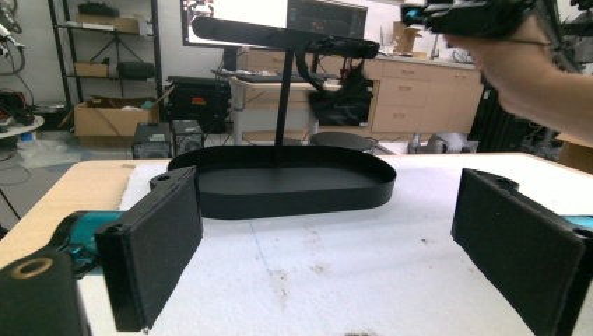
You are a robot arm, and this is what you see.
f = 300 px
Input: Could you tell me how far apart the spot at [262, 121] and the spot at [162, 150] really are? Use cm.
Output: 77.9 cm
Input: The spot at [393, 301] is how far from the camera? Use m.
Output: 0.232 m
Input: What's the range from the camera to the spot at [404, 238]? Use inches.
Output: 12.5 in
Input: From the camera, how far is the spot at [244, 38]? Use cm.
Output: 36.0 cm
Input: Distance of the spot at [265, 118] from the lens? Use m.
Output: 2.059 m
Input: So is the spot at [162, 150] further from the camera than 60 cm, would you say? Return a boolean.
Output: true
